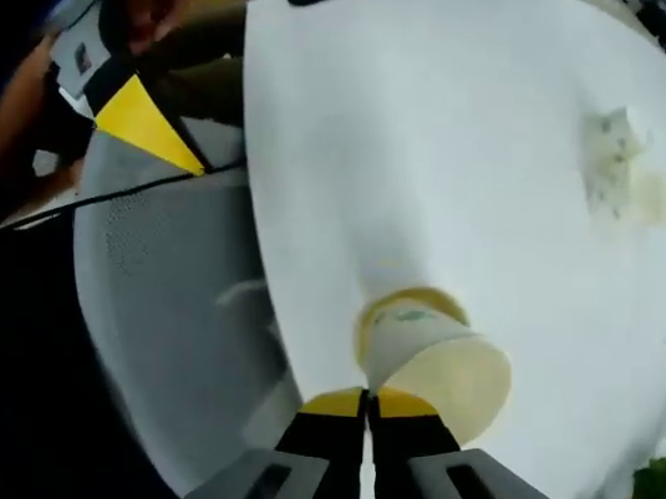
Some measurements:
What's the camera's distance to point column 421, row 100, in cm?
About 23.0 cm.
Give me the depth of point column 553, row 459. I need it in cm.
About 18.7 cm.
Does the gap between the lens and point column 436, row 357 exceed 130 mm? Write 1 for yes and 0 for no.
0
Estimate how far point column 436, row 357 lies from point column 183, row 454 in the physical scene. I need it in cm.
About 27.7 cm.
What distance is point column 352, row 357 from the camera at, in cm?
About 24.5 cm.
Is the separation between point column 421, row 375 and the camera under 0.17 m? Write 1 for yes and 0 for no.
1
